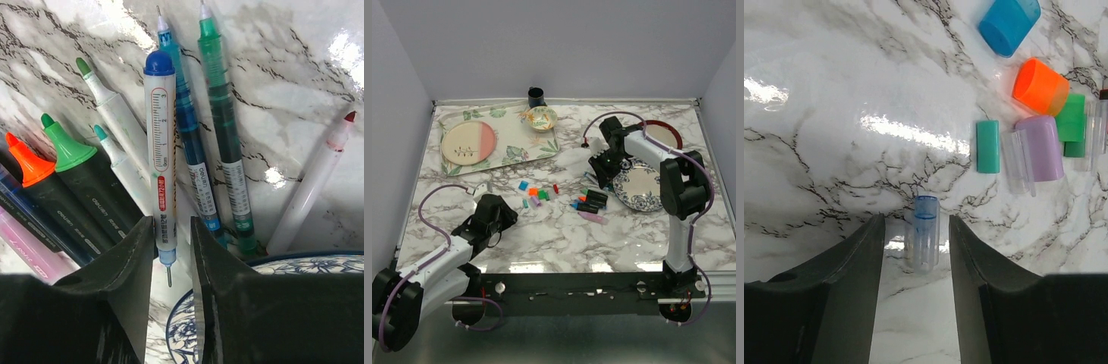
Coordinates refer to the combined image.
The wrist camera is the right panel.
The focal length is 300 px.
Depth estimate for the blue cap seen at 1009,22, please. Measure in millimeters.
It's about 156 millimeters away.
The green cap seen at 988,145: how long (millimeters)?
Looks like 30 millimeters.
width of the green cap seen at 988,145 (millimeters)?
I'd estimate 13 millimeters.
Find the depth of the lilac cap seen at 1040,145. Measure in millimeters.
The lilac cap seen at 1040,145 sits about 177 millimeters away.
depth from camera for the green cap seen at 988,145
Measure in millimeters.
I'd say 170 millimeters.
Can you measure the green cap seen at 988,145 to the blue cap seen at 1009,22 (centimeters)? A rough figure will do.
It's about 7 centimeters.
